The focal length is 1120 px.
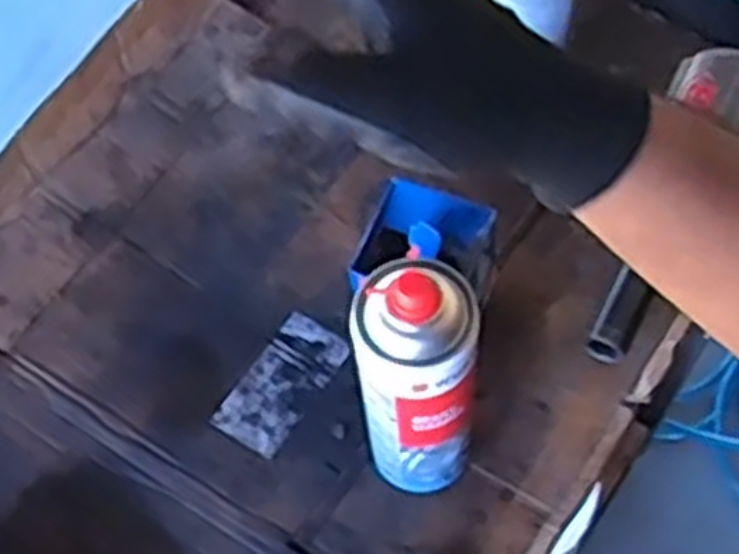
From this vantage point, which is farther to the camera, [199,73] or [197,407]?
[199,73]

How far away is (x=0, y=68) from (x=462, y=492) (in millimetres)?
1449

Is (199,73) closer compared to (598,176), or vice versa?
(598,176)

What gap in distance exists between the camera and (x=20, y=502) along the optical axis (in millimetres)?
735

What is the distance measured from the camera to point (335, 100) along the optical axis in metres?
0.384

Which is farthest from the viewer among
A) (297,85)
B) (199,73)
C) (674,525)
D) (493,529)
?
(674,525)

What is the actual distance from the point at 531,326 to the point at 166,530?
0.281m

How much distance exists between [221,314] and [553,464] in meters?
0.254

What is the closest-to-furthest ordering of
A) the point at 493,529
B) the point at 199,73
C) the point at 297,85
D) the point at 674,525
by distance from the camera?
1. the point at 297,85
2. the point at 493,529
3. the point at 199,73
4. the point at 674,525

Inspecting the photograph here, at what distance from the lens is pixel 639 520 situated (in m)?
1.510

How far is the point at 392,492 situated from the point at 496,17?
1.283 ft

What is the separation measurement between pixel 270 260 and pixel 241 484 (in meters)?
0.168

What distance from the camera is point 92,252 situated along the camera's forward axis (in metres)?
0.814

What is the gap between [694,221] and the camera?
1.359 ft

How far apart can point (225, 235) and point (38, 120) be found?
15.6 centimetres

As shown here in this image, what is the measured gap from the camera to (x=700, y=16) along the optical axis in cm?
89.3

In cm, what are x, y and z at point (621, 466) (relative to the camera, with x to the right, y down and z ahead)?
(35.5, 26.6, 153.9)

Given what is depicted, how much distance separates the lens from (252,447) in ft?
2.439

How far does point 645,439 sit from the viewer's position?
155.0cm

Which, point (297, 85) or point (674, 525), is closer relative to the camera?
point (297, 85)

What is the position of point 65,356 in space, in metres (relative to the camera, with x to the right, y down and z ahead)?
(-0.209, 0.056, 0.776)

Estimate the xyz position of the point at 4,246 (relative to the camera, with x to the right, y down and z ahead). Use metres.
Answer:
(-0.261, -0.020, 0.817)

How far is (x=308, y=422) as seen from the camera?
74.8 centimetres
